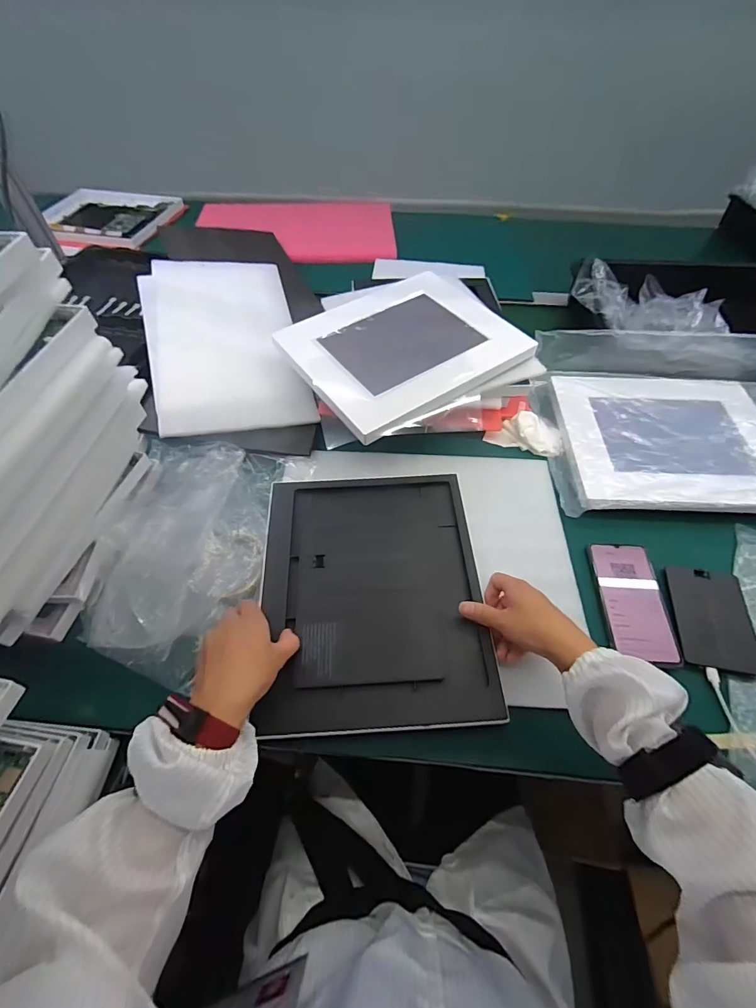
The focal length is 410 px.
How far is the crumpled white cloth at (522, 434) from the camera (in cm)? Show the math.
Edges: (485, 433), (560, 452)
Real size across the line of sight ≈ 11.9 cm
Apparent size = √((560 - 485)² + (452 - 433)²) = 77 px
Depth = focal length × real size / apparent size = 410 × 11.9 / 77 = 63.4 cm
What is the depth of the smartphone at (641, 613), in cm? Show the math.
Edges: (614, 545), (650, 663)
Real size across the line of sight ≈ 14.5 cm
Apparent size = √((650 - 614)² + (663 - 545)²) = 123 px
Depth = focal length × real size / apparent size = 410 × 14.5 / 123 = 48.3 cm
